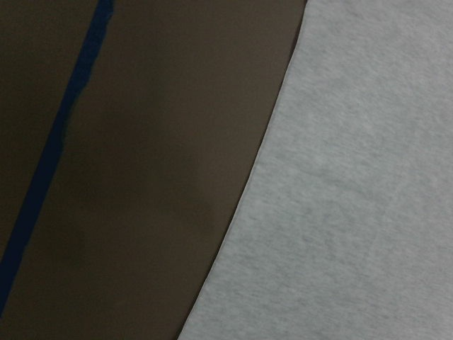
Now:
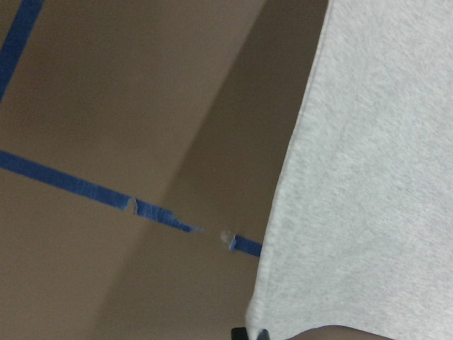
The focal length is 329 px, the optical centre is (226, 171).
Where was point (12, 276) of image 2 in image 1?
out of view
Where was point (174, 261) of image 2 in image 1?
out of view
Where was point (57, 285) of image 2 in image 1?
out of view
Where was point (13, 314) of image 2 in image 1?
out of view
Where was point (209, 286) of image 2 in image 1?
out of view
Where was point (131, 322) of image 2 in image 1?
out of view
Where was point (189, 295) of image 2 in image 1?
out of view
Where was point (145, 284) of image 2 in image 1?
out of view
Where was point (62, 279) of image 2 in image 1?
out of view
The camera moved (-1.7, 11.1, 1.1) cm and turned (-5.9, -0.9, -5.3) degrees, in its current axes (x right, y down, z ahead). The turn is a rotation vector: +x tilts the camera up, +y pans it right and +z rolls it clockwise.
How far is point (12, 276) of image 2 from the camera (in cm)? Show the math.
Match in image 1: out of view, so can't triangulate
Estimated depth ≈ 19.9 cm
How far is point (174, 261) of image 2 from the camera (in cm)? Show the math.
Match in image 1: out of view, so can't triangulate
Estimated depth ≈ 22.3 cm
